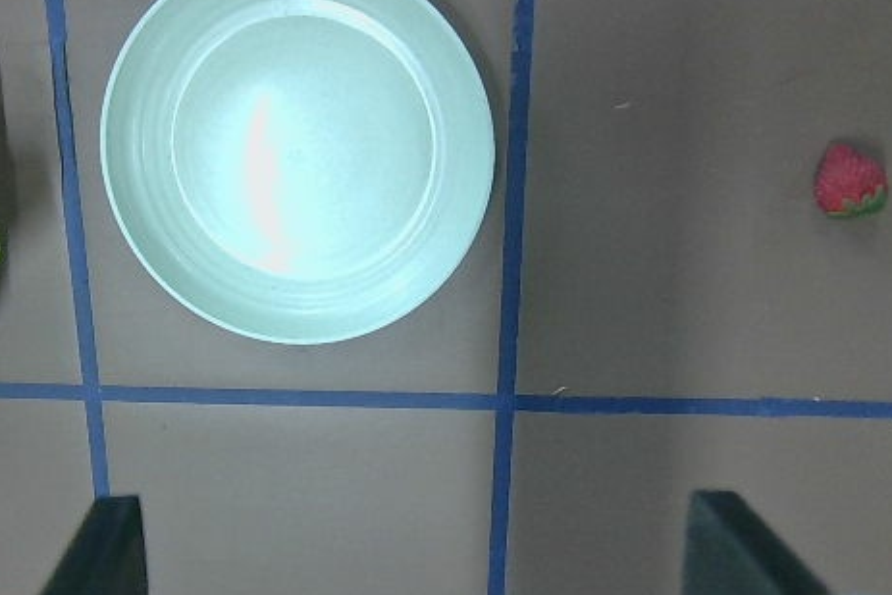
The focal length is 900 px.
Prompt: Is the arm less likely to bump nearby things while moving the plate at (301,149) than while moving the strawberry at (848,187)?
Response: No.

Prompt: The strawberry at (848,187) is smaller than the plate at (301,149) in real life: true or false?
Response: True.

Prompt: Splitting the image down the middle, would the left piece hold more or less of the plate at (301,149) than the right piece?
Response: More.

